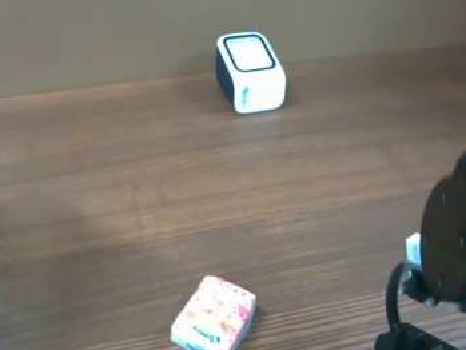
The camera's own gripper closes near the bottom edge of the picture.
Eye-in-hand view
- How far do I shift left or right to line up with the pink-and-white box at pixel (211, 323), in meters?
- Should be 0.030 meters to the right.
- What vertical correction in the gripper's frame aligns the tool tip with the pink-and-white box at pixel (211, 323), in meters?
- Go 0.211 meters down.
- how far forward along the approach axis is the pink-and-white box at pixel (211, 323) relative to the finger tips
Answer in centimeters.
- Roughly 23.3 centimeters.
